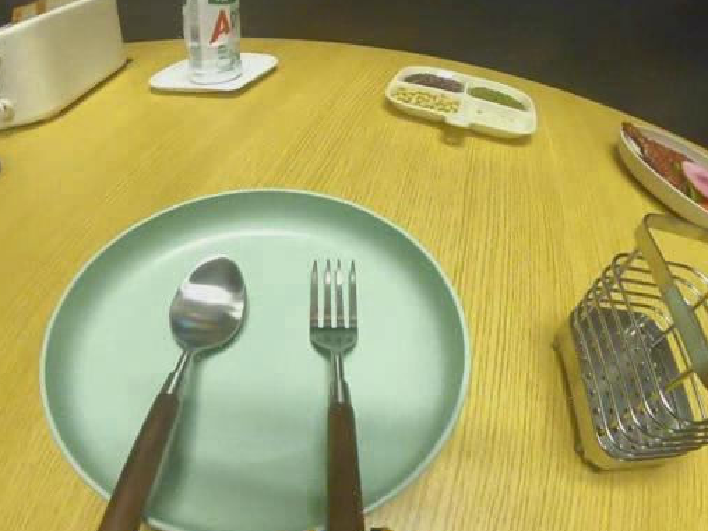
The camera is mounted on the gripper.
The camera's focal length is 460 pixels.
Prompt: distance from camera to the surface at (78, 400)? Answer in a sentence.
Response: From the viewpoint of this photo, the surface at (78, 400) is 17.8 cm away.

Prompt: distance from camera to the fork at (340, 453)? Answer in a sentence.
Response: From the viewpoint of this photo, the fork at (340, 453) is 15.6 cm away.

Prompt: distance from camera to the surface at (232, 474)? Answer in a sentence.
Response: From the viewpoint of this photo, the surface at (232, 474) is 16.8 cm away.

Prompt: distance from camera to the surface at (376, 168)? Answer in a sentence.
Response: From the viewpoint of this photo, the surface at (376, 168) is 36.1 cm away.

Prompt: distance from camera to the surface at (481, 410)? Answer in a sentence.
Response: From the viewpoint of this photo, the surface at (481, 410) is 20.5 cm away.

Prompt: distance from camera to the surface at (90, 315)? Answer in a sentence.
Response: From the viewpoint of this photo, the surface at (90, 315) is 21.4 cm away.

